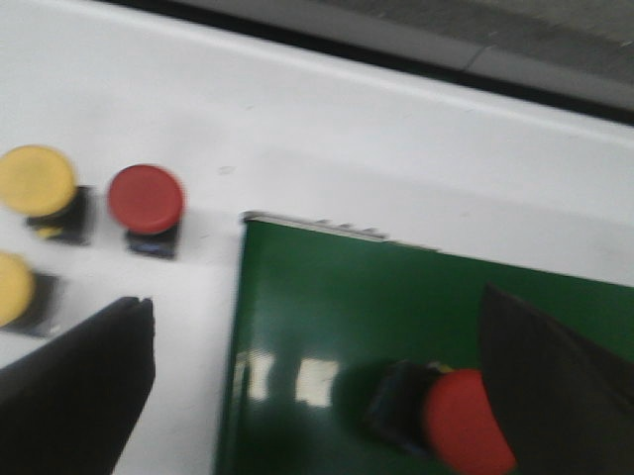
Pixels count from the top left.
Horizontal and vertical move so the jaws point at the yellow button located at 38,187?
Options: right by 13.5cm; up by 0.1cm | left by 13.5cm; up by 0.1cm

left by 13.5cm; up by 0.1cm

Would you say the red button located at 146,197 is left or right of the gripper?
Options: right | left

left

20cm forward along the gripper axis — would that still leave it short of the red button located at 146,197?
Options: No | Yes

No

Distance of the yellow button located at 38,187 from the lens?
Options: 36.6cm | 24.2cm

24.2cm

